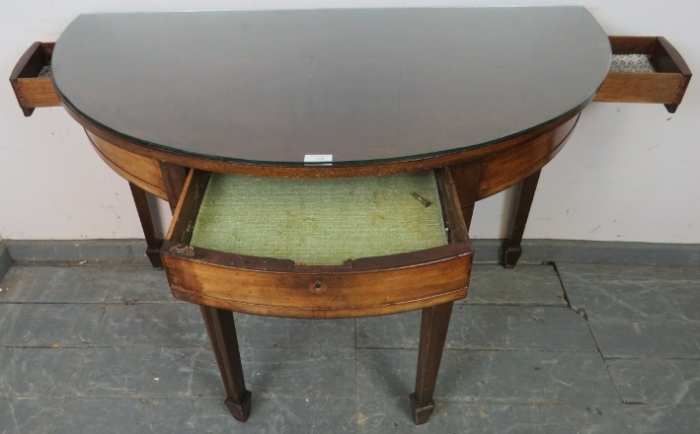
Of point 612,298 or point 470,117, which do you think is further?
point 612,298

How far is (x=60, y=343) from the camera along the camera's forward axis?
1489 millimetres

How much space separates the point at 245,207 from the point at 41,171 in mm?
857

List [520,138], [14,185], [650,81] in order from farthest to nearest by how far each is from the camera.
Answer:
[14,185] → [650,81] → [520,138]

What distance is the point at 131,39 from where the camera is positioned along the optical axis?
1.13m

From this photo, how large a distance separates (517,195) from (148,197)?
1.01 metres

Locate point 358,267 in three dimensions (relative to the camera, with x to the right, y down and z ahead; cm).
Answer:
(1, 7, 84)

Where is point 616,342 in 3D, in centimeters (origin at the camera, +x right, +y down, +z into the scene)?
(68, 32, 148)

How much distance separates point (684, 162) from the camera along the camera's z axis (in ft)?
5.00

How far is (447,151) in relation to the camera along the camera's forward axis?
838 mm

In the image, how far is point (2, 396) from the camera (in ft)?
4.50

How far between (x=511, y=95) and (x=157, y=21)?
2.41 ft

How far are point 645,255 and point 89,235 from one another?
163 cm

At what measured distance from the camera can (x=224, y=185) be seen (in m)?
1.04

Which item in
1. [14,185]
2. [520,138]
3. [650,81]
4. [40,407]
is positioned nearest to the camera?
[520,138]

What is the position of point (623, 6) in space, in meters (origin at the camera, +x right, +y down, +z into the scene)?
(0.60, -0.46, 1.27)

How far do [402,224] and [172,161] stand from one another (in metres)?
0.38

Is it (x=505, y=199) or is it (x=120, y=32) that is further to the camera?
(x=505, y=199)

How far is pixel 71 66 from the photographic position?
41.0 inches

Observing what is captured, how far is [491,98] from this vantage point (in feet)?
3.07

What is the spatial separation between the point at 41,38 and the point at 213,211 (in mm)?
687

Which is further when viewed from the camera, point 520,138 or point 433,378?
point 433,378

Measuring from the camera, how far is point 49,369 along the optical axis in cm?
143
